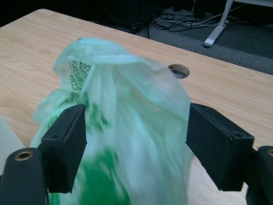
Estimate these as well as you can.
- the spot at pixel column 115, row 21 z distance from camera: 64.3 in.
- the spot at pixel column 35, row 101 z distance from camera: 13.6 in.
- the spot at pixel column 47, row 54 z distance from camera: 17.6 in.
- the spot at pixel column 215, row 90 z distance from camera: 14.8 in.
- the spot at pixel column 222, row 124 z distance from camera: 3.1 in.
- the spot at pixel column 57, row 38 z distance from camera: 19.6 in.
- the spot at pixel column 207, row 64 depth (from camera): 16.9 in.
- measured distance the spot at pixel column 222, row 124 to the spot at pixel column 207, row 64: 15.1 in.
